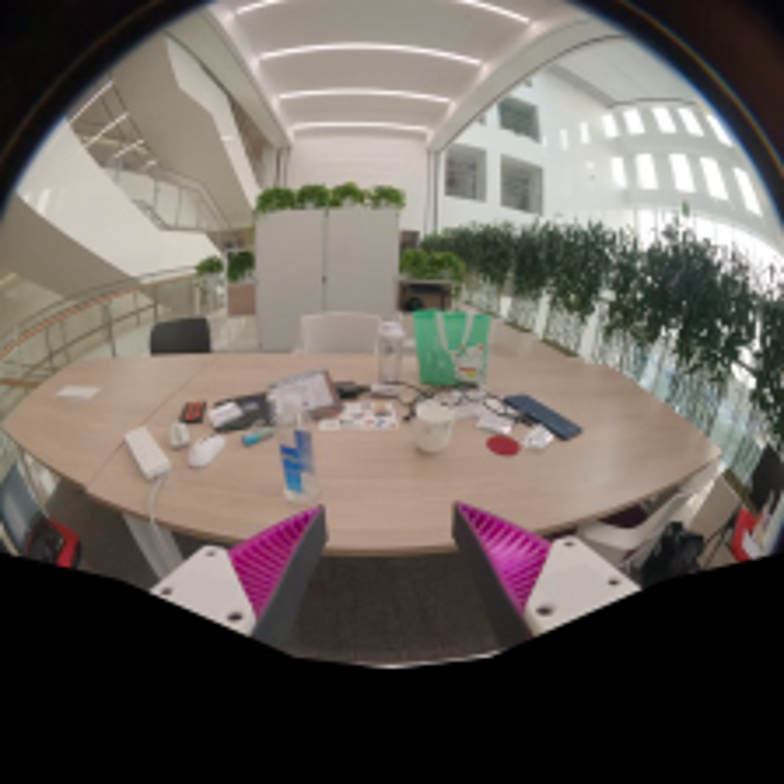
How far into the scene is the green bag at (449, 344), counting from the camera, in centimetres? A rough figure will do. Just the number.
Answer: 103
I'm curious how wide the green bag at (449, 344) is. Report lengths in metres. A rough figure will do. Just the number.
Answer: 0.23
